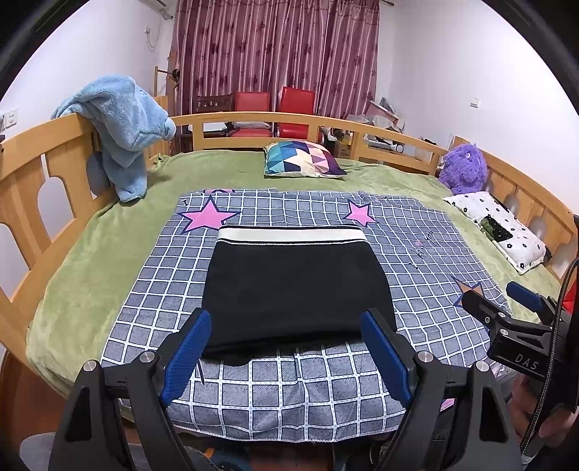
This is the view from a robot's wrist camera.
Question: The white waistband at <292, 233> nearer to the lens than the checked sheet at <289, 391>?
(1) No (2) Yes
Answer: (1) No

Question: The blue towel at <124, 123> nearer to the lens than the purple plush toy at <464, 169>?
(1) No (2) Yes
Answer: (2) Yes

Question: The green blanket at <109, 232> nearer to the lens than the geometric cushion at <302, 159>?
(1) Yes (2) No
Answer: (1) Yes

Question: Pixel <216, 158> nearer to the lens than the pants at <294, 287>?
(1) No (2) Yes
Answer: (1) No

Question: Pixel <355, 133> nearer to the lens than pixel <170, 286>?
(1) Yes (2) No
Answer: (2) No

Question: Pixel <463, 219> nearer to the lens than pixel <200, 88>?
(1) No (2) Yes
Answer: (2) Yes

Question: Guess how far pixel <423, 108> is from the lens.
(1) 3073 millimetres (2) 1516 millimetres
Answer: (2) 1516 millimetres

Question: Camera distance of pixel <298, 135>?
(1) 1836 millimetres (2) 3822 millimetres
Answer: (1) 1836 millimetres

